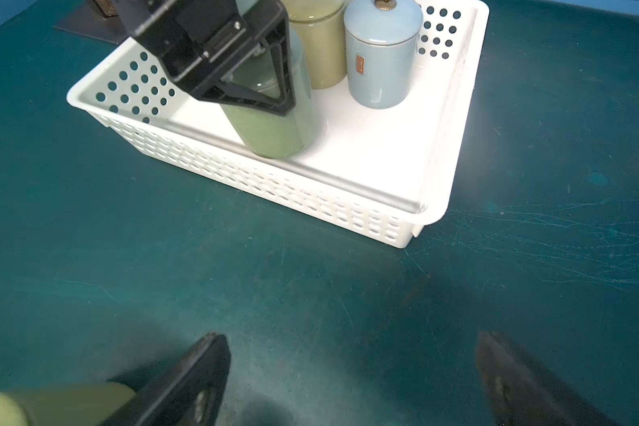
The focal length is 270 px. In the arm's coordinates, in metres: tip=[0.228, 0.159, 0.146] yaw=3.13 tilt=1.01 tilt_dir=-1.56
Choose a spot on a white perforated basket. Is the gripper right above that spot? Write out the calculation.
White perforated basket: pixel (370, 178)
Where the gripper would land: (354, 366)
Offset right in the picture ≈ 0.018 m
Offset up in the picture ≈ 0.165 m
Picture right, in the arm's axes = (cos(yaw), sin(yaw)) = (cos(3.13), sin(3.13)) = (-1.000, 0.012)
Picture up, in the arm's axes = (-sin(yaw), cos(yaw)) = (-0.012, -1.000)
Move = offset right · picture right + offset up · picture up = 0.018 · (-1.000, 0.012) + 0.165 · (-0.012, -1.000) = (-0.020, -0.165) m
Target = tip + move = (0.228, 0.159) + (-0.020, -0.165) = (0.208, -0.006) m
Distance to move = √((-0.020)² + (-0.165)²) = 0.166 m
Lined up (within 0.02 m)? 0.166 ≥ 0.02, so no
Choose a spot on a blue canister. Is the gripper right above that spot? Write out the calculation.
Blue canister: pixel (383, 16)
Where the gripper would land: (354, 366)
Offset right in the picture ≈ 0.032 m
Offset up in the picture ≈ 0.273 m
Picture right, in the arm's axes = (cos(yaw), sin(yaw)) = (cos(3.13), sin(3.13)) = (-1.000, 0.012)
Picture up, in the arm's axes = (-sin(yaw), cos(yaw)) = (-0.012, -1.000)
Move = offset right · picture right + offset up · picture up = 0.032 · (-1.000, 0.012) + 0.273 · (-0.012, -1.000) = (-0.035, -0.273) m
Target = tip + move = (0.228, 0.159) + (-0.035, -0.273) = (0.193, -0.114) m
Distance to move = √((-0.035)² + (-0.273)²) = 0.275 m
Lined up (within 0.02 m)? 0.275 ≥ 0.02, so no
